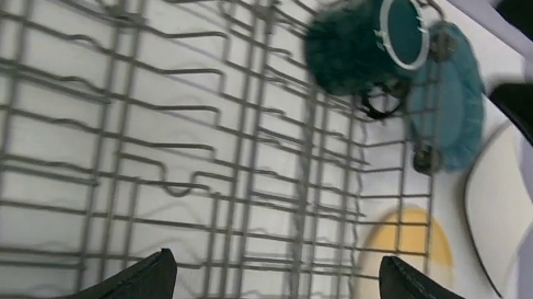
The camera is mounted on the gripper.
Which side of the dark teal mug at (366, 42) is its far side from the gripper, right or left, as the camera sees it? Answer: Right
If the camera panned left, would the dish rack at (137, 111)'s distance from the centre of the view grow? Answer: No
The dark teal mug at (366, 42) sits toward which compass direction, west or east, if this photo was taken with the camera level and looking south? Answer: West
